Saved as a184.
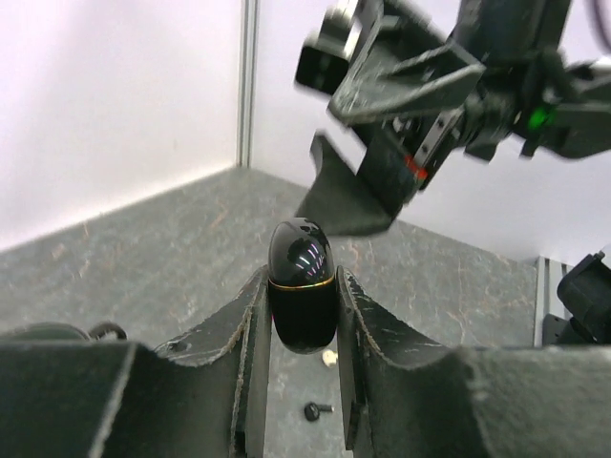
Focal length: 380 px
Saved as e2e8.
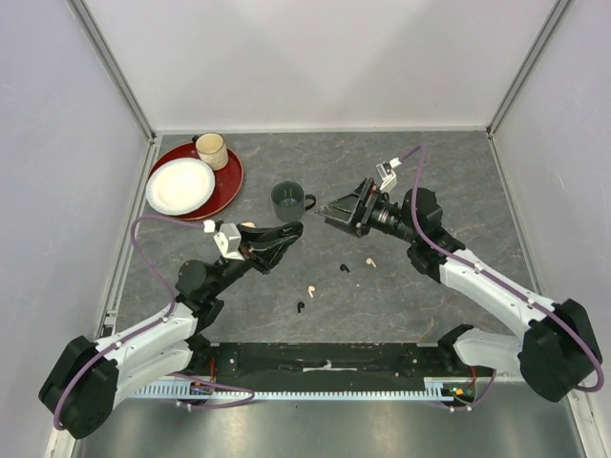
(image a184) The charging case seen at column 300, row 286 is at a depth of 12.1 cm.
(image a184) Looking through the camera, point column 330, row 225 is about 24.4 cm away.
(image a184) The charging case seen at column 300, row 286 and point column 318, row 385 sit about 32.7 cm from each other.
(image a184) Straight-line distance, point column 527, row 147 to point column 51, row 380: 32.7 cm.
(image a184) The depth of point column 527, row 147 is 28.7 cm.
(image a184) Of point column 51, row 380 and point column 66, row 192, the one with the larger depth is point column 66, row 192.
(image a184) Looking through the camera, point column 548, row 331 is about 52.4 cm away.
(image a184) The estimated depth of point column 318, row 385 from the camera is 41.1 cm.
